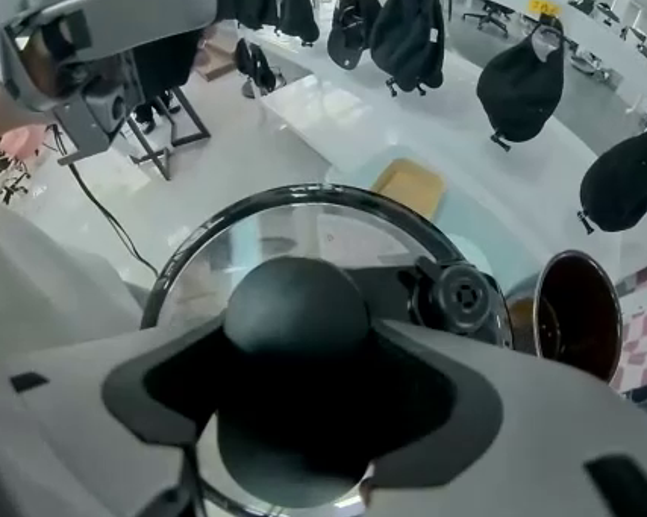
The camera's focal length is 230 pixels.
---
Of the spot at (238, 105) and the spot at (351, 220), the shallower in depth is the spot at (351, 220).
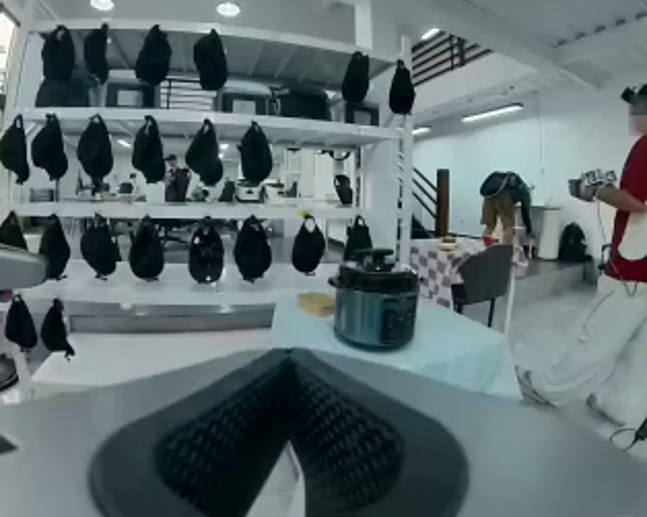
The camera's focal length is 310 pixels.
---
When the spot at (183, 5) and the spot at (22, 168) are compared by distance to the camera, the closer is the spot at (22, 168).
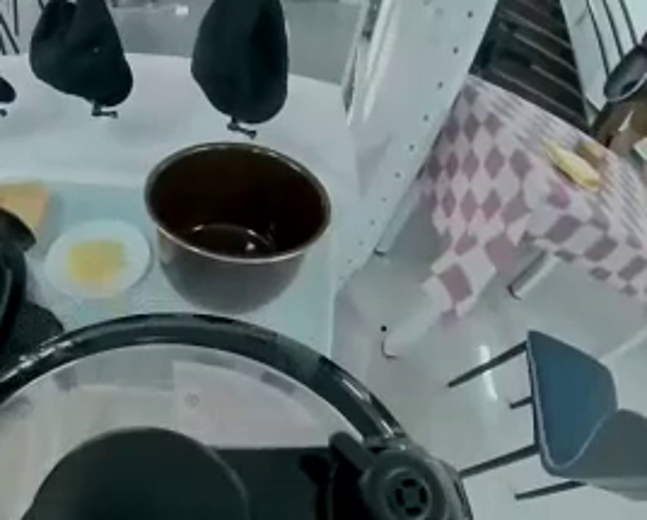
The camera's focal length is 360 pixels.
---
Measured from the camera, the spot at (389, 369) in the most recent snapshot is 134.5 cm away.
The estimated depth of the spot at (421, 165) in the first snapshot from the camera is 42.5 cm.
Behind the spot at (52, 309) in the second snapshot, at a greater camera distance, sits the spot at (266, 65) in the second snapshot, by 45.9 cm.
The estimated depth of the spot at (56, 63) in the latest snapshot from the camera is 46.2 cm.
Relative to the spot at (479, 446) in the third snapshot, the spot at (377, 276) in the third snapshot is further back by 31.3 cm.
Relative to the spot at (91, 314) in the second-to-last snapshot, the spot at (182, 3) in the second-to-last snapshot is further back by 62.8 cm.
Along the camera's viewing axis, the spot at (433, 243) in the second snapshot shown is 217.1 cm out.
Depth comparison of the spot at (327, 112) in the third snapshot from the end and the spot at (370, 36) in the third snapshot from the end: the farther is the spot at (327, 112) in the third snapshot from the end.
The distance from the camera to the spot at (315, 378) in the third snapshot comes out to 15.6 cm.
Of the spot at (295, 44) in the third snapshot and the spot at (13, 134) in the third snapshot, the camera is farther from the spot at (295, 44) in the third snapshot.
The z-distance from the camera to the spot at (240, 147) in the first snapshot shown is 138.4 cm.
